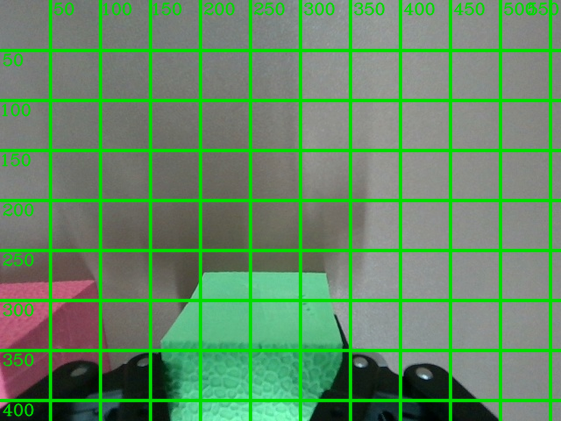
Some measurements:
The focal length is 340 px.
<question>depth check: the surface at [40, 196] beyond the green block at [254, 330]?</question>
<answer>Yes.</answer>
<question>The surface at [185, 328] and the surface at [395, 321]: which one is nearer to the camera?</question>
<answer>The surface at [185, 328].</answer>
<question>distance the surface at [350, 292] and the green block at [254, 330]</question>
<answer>70 mm.</answer>
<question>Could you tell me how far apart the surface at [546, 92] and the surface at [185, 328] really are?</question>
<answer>178 mm.</answer>
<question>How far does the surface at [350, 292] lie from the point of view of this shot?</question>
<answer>168 mm.</answer>
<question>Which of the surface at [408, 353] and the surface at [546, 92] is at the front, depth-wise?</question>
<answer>The surface at [546, 92].</answer>
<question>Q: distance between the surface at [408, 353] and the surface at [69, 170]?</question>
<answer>188 mm.</answer>
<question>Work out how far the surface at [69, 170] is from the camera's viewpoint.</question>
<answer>153 mm.</answer>
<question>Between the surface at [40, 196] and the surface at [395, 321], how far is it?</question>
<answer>181 mm.</answer>
